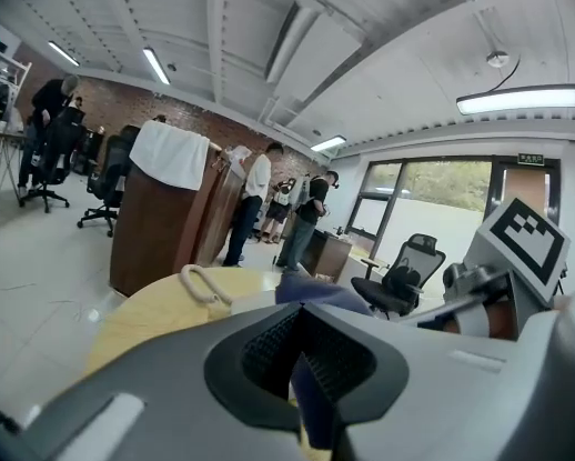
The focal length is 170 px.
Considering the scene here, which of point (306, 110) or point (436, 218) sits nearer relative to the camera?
point (436, 218)

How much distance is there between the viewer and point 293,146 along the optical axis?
4.109m

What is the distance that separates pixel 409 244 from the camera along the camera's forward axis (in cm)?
150.7

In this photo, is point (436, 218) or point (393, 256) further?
point (393, 256)

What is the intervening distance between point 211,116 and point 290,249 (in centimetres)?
371.5

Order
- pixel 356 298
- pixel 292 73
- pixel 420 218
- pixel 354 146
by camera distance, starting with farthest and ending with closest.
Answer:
pixel 354 146 > pixel 420 218 > pixel 292 73 > pixel 356 298

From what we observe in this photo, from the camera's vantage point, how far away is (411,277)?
4.308ft

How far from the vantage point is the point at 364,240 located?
3176 mm

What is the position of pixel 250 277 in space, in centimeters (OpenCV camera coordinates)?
(-9.9, 12.4, 43.4)

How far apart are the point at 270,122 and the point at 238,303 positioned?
164.71 inches

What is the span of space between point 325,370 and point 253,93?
4.017 meters

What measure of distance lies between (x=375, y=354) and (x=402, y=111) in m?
3.081

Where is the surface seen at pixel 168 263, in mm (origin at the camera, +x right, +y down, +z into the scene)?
(-571, 162, 709)

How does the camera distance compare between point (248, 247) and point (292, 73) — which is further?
point (248, 247)

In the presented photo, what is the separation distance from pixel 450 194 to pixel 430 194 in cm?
33.7

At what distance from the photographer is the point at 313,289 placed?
0.485 feet

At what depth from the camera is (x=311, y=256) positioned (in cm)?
234.4

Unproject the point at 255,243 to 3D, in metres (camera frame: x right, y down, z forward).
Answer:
(-0.611, 0.258, 3.200)

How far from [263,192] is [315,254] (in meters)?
1.092

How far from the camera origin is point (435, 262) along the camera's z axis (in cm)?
116.7

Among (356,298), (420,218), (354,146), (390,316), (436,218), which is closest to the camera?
(356,298)

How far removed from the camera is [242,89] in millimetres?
2719

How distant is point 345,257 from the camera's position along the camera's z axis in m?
2.306
